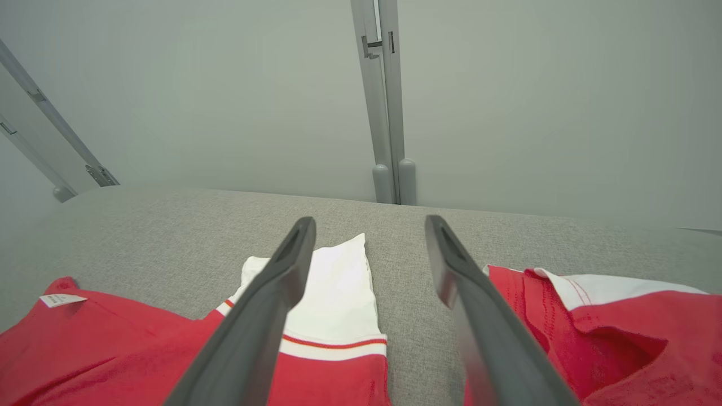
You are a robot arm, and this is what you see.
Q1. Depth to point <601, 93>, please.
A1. 42.4cm

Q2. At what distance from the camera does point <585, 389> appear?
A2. 13.2cm

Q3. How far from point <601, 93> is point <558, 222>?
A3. 30.4cm

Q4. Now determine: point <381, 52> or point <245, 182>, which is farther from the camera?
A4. point <245, 182>

